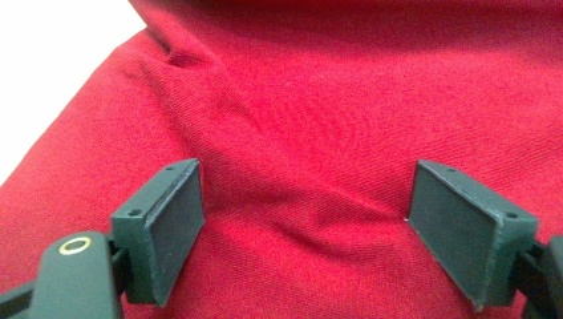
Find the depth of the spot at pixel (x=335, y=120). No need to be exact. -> 100 mm.
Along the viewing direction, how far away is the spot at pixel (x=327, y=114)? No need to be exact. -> 101 mm.
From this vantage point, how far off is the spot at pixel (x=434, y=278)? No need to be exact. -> 77 mm.
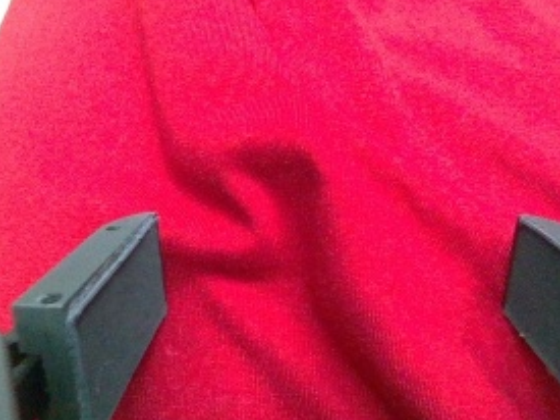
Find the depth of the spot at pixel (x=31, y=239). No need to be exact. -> 118 mm.
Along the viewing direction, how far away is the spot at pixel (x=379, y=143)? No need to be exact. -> 141 mm.
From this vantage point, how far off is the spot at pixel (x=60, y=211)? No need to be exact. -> 125 mm.
